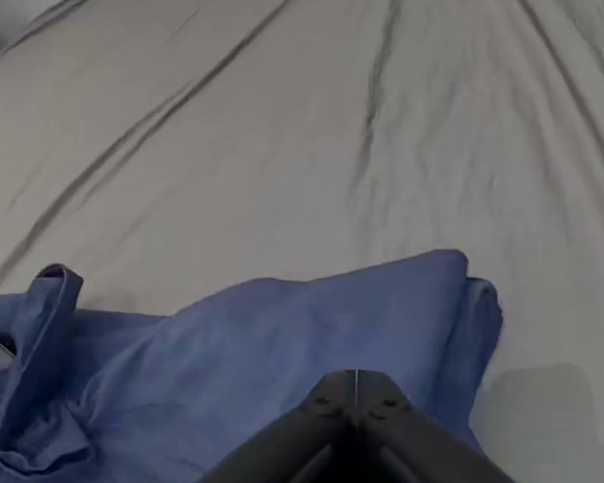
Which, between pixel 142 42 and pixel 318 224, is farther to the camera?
pixel 142 42

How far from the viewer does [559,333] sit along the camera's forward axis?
0.214 m

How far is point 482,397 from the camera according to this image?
212mm

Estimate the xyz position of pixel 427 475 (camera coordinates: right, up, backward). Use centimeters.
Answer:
(2.0, -4.1, -6.7)

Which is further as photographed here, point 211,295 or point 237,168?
point 237,168

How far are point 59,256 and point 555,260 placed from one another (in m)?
0.427

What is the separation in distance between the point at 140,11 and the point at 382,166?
0.775 m

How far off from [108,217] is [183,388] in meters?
0.215

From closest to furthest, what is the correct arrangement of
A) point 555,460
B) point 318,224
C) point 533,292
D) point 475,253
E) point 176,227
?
point 555,460, point 533,292, point 475,253, point 318,224, point 176,227

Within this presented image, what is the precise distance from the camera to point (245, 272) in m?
0.313

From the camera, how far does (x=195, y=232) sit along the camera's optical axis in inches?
13.94

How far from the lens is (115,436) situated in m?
0.258

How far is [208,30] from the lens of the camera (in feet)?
1.994

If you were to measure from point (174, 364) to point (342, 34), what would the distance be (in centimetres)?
39.5

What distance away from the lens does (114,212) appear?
40.9 centimetres

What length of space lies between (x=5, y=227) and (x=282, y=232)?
38.8cm

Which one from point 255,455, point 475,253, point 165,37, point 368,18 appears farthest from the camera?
point 165,37

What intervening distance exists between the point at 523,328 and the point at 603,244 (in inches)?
3.08

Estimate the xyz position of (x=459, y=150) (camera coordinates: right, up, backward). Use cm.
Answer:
(11.8, 6.8, -31.2)

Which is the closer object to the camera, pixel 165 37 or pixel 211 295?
pixel 211 295

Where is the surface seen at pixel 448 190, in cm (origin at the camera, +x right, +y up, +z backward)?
(10.2, 3.5, -29.4)

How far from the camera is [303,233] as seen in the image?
317mm

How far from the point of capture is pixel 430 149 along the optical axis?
323 millimetres
